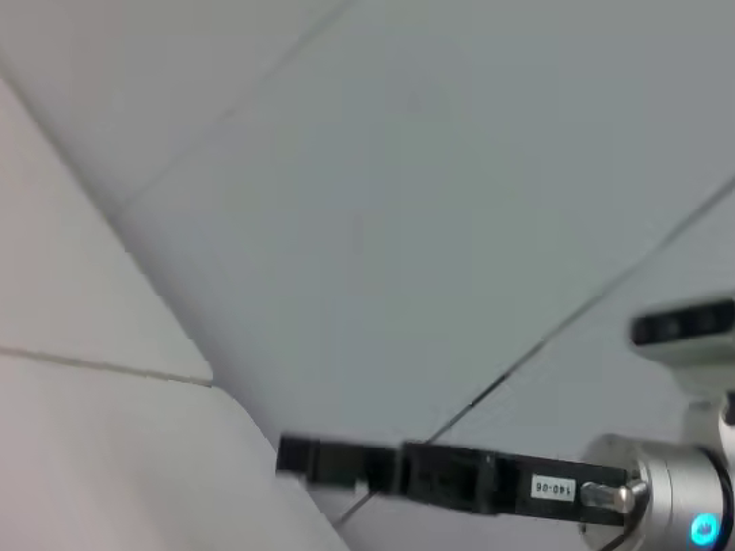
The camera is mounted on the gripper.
What's the camera's distance to the surface at (209, 201), in mm? 769mm
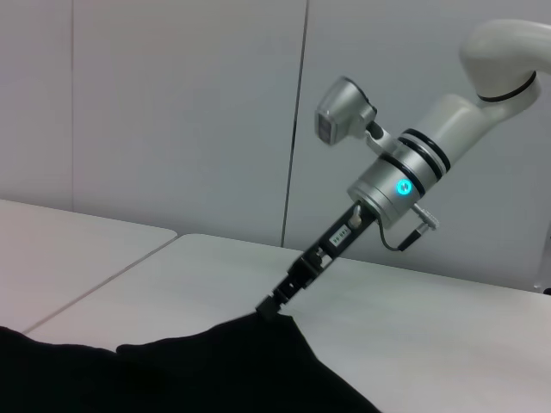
What's the camera's distance to the surface at (153, 32), in mm? 793mm
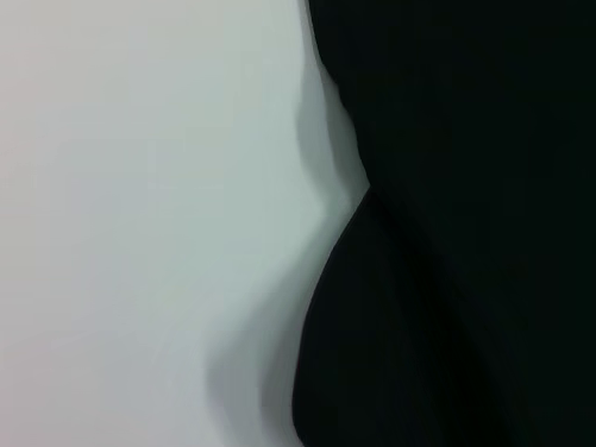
What's the camera's distance to the surface at (201, 69), in mm? 263mm
